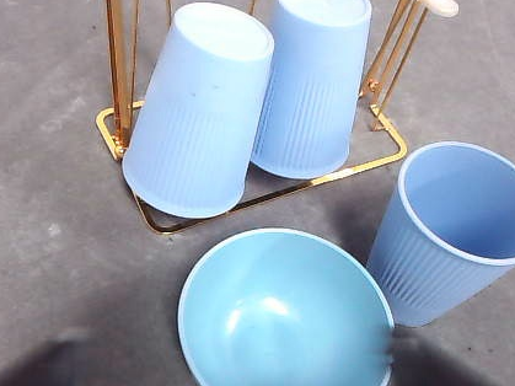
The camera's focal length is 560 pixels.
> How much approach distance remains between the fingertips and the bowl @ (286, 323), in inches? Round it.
about 8 inches
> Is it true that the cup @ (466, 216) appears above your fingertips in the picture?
yes
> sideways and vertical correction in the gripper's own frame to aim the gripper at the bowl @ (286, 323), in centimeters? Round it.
right: 3 centimeters, down: 12 centimeters
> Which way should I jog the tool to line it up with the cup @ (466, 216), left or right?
right
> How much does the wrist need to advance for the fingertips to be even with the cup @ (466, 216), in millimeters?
about 229 millimeters
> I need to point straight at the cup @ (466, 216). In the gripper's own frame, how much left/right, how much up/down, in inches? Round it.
right: 6 inches, down: 2 inches
